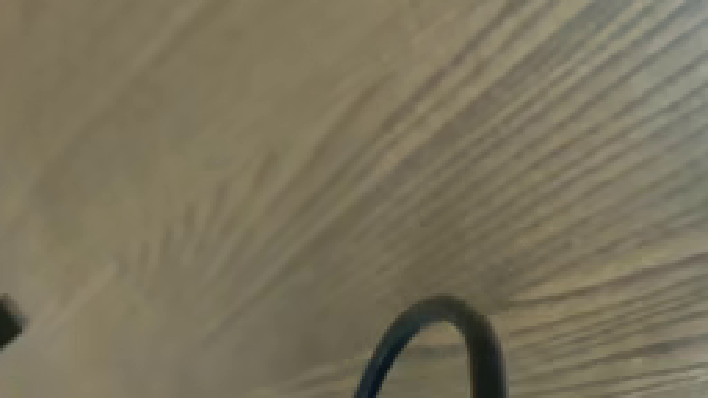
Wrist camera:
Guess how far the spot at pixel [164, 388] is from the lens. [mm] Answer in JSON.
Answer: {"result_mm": 607}
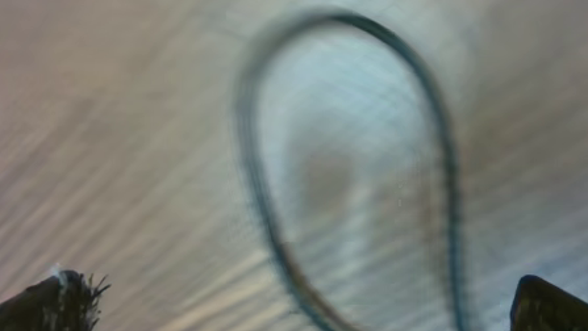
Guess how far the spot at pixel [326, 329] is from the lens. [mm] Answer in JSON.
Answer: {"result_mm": 213}
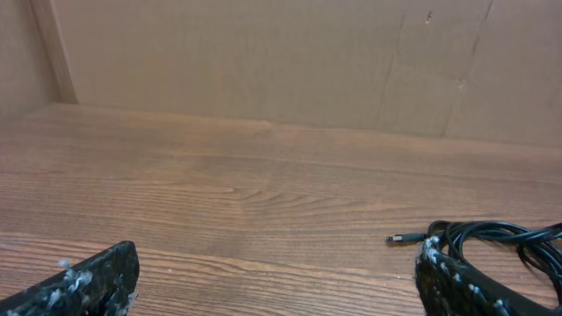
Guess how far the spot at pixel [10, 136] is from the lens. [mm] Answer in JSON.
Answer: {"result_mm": 502}
